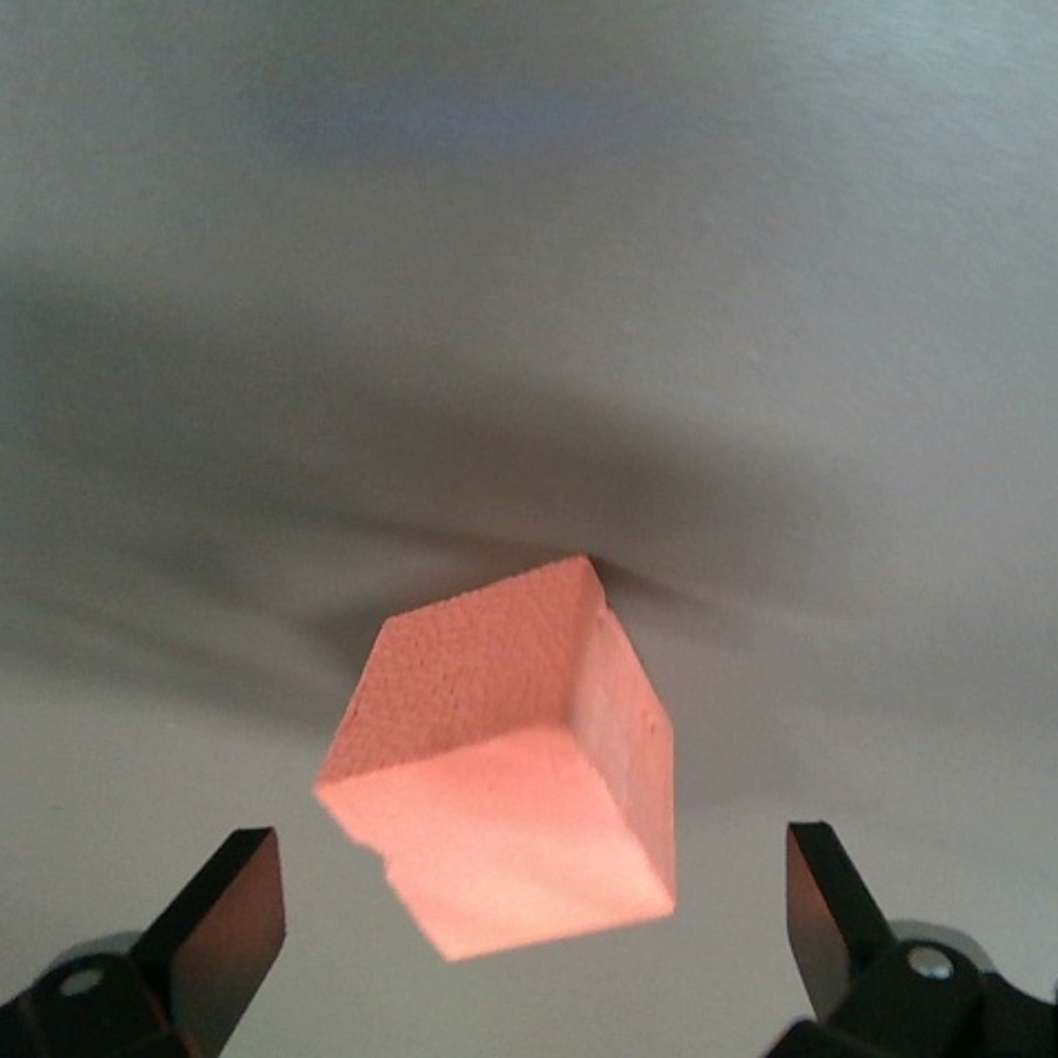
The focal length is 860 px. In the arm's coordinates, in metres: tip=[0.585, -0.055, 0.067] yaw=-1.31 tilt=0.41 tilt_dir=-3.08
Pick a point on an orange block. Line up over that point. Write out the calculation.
Orange block: at (501, 759)
Going straight down, the gripper lands at: (544, 788)
Error right in the image ≈ -0.008 m
Error up in the image ≈ 0.007 m
Image right, in the arm's axes = (cos(yaw), sin(yaw)) = (cos(-1.31), sin(-1.31)) = (0.258, -0.966)
Image up, in the arm's axes = (-sin(yaw), cos(yaw)) = (0.966, 0.258)
Move = error right × image right + error up × image up = -0.008 × (0.258, -0.966) + 0.007 × (0.966, 0.258) = (0.005, 0.010) m
Target = tip + move = (0.585, -0.055) + (0.005, 0.010) = (0.590, -0.045) m
Distance to move = √(0.005² + 0.010²) = 0.011 m
Lined up to begin with (within 0.02 m)? 0.011 < 0.02, so yes
